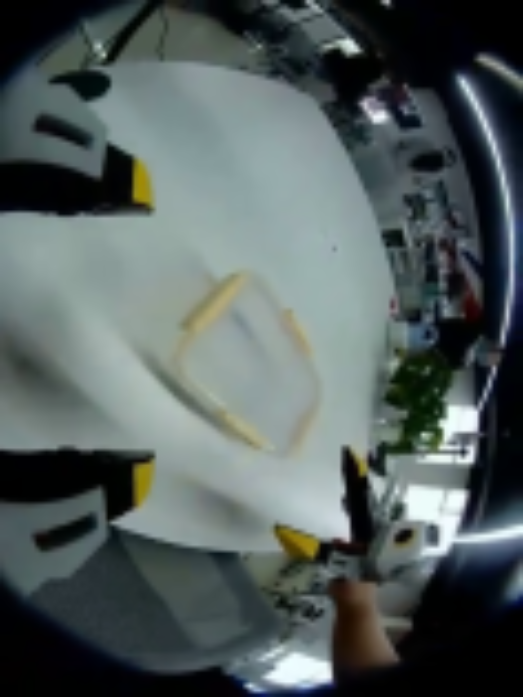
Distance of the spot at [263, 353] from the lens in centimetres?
29.3
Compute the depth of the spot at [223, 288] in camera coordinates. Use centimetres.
16.9
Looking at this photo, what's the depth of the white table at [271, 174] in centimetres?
30.8
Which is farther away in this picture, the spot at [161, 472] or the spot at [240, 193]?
spot at [240, 193]
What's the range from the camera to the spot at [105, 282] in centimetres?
15.5
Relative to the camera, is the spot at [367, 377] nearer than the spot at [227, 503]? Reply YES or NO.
NO
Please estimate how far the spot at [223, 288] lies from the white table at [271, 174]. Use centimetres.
28.0
